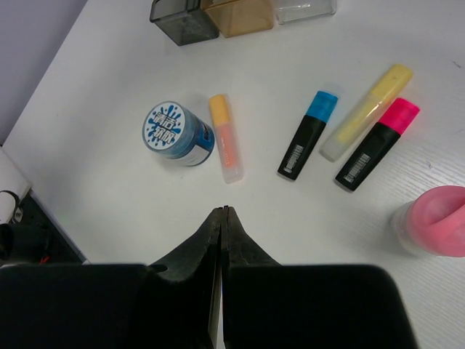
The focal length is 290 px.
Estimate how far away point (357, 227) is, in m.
0.291
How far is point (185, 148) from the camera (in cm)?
33.7
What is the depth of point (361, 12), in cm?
33.8
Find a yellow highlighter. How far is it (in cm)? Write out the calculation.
Pixel: (397, 76)
Edge pixels: (358, 105), (374, 119)
Size in pixels = √((374 - 358)² + (119 - 105)²) = 21 px
Actual size ≈ 2.3 cm
Distance from the camera = focal length · actual size / size in pixels = 290 · 2.3 / 21 = 31.8 cm
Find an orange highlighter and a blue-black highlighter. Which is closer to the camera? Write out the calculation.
Orange highlighter: at (231, 163), depth ≈ 35.5 cm
Blue-black highlighter: at (315, 119), depth ≈ 31.8 cm
Comparison: 31.8 < 35.5
Answer: blue-black highlighter
